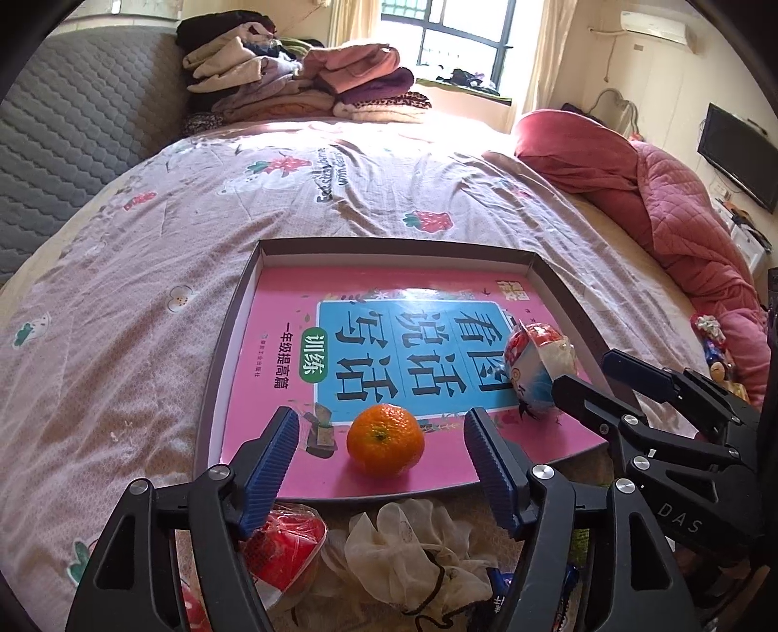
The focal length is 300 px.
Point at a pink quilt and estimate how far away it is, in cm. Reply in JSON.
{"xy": [620, 187], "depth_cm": 53.7}
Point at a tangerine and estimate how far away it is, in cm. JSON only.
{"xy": [384, 440], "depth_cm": 14.2}
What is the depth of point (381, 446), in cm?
14.1
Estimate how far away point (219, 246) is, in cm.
27.8
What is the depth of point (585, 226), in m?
0.43
